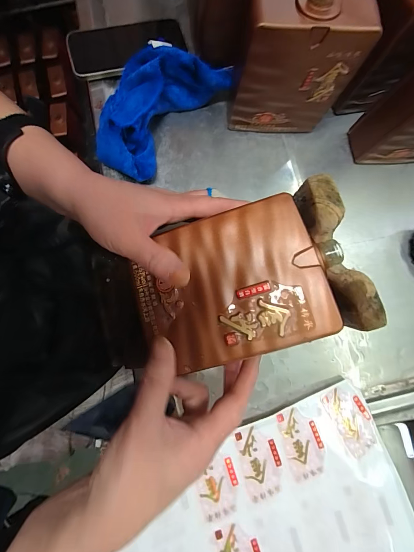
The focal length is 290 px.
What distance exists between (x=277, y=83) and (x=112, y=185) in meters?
0.199

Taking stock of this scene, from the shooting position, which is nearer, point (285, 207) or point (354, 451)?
point (285, 207)

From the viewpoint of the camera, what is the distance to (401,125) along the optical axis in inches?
11.43

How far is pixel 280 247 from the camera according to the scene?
22.8 cm

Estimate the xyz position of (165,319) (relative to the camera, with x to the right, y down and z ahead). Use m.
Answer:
(-0.034, 0.031, 0.239)

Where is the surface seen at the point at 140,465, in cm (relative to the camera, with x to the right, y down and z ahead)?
(-4.4, 11.8, 20.8)

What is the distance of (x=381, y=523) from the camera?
13.21 inches

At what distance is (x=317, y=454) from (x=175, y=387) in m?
0.172

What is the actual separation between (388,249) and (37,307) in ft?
1.377

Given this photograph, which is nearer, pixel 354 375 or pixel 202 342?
pixel 202 342

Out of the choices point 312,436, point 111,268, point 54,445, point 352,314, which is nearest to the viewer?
point 352,314

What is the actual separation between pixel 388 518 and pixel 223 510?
0.162 metres

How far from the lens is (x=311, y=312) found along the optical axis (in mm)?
223

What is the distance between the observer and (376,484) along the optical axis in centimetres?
33.6

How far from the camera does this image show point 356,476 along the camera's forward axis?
0.335 metres

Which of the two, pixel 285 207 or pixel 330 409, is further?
pixel 330 409

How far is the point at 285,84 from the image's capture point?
274mm

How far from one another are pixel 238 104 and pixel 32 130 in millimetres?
217

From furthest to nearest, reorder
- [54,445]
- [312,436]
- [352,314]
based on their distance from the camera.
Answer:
1. [54,445]
2. [312,436]
3. [352,314]

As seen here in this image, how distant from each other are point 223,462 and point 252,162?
33.2cm

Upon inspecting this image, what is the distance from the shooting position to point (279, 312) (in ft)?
0.740

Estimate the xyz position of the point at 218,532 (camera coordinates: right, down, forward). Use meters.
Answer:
(0.009, 0.236, 0.320)

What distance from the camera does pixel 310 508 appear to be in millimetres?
330
